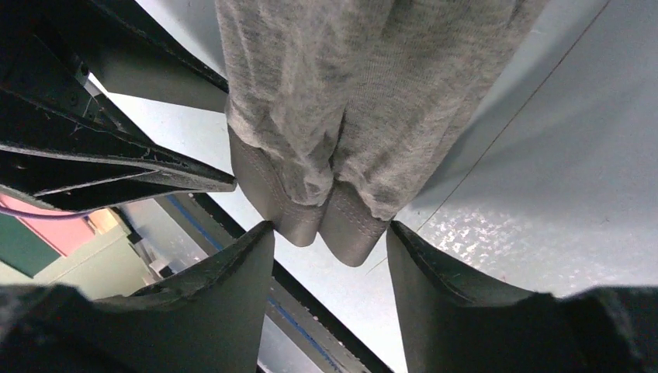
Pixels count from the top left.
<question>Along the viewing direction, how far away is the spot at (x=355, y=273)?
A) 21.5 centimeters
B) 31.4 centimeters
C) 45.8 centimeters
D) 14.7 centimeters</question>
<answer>A</answer>
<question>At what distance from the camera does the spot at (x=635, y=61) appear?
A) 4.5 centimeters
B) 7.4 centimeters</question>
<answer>B</answer>
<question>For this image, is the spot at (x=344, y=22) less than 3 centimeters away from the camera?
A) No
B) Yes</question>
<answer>A</answer>
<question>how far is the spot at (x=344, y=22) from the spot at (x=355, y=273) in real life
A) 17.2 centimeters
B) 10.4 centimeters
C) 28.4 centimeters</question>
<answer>A</answer>
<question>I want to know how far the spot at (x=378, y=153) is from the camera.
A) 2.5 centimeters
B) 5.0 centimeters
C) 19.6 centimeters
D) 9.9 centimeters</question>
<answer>D</answer>
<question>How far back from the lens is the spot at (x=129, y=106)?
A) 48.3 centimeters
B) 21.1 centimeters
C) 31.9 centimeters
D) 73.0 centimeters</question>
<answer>C</answer>
